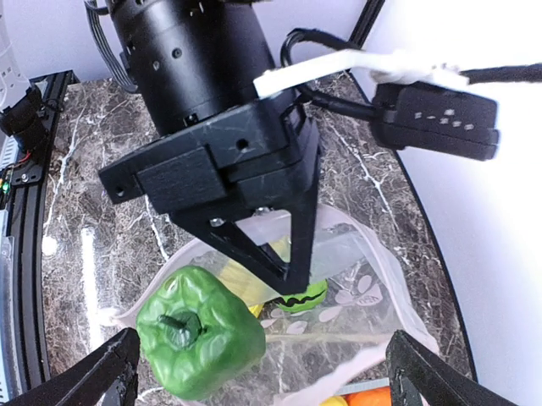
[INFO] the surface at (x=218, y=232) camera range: 12.5 cm
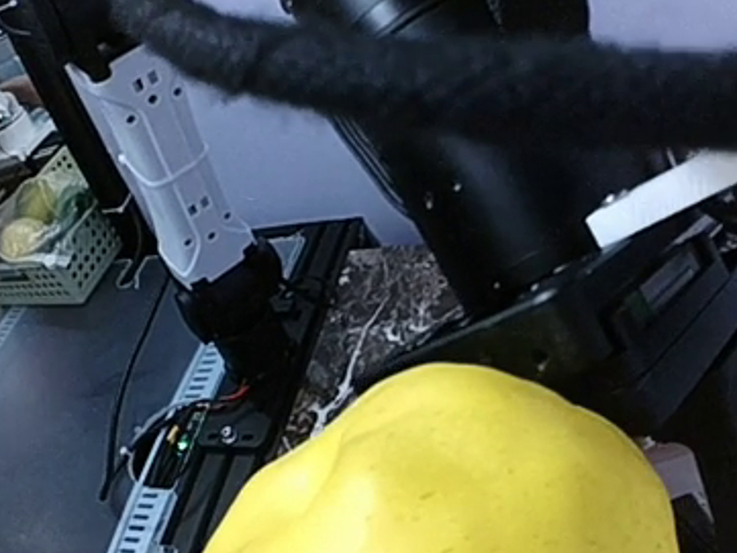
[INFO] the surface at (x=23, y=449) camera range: 65.6 cm
